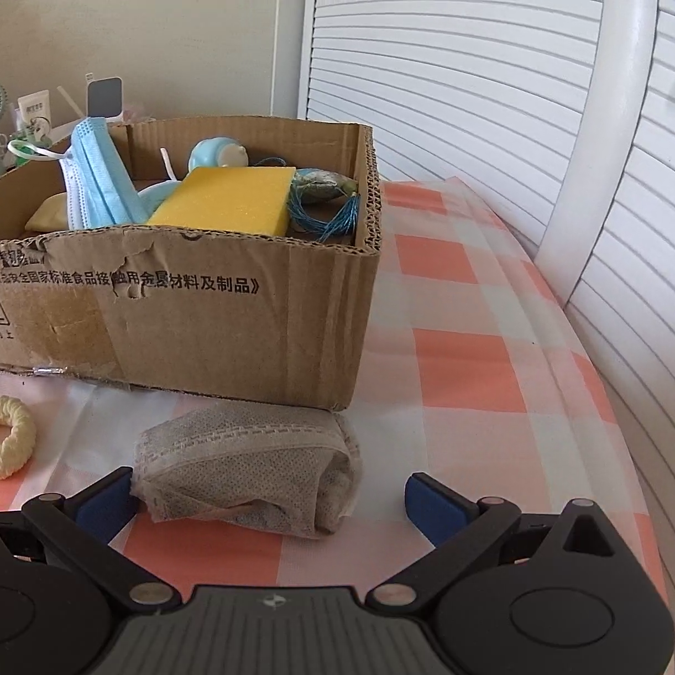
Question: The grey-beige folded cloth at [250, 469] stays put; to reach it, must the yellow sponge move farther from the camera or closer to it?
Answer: closer

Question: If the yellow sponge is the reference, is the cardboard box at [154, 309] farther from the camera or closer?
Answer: closer

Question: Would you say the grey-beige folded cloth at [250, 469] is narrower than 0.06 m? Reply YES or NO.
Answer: YES

